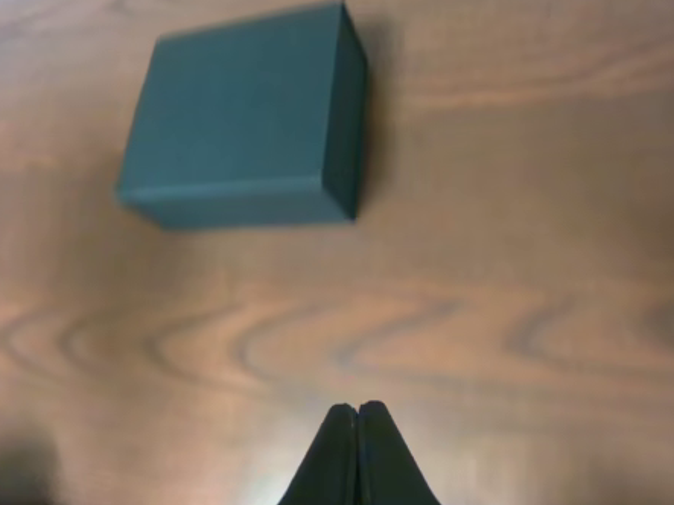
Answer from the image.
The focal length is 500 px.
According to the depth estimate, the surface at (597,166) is 38.6 cm from the camera.
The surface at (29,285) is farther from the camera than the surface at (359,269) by 13.0 cm.
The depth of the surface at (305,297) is 43.4 cm.
